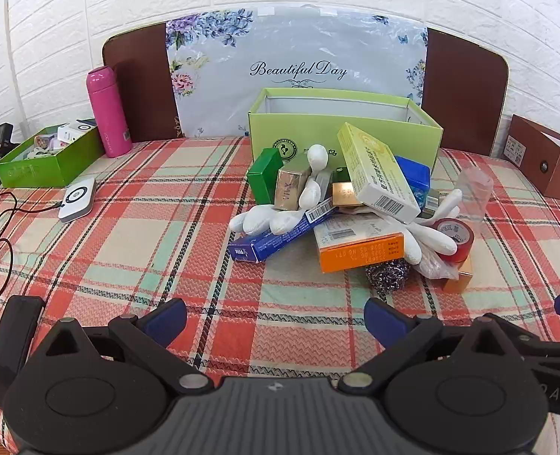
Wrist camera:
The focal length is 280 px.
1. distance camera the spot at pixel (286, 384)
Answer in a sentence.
The spot at pixel (286, 384) appears at a camera distance of 58 mm.
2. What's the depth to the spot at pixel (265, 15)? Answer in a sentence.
From where the picture was taken, the spot at pixel (265, 15) is about 381 mm away.
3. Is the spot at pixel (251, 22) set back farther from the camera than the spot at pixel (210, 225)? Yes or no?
yes
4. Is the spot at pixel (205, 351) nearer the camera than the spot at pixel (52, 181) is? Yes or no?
yes
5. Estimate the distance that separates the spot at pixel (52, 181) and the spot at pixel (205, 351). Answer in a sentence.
Going straight from the spot at pixel (52, 181) to the spot at pixel (205, 351) covers 477 mm.
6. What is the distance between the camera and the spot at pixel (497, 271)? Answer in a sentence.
The spot at pixel (497, 271) is at a depth of 256 mm.
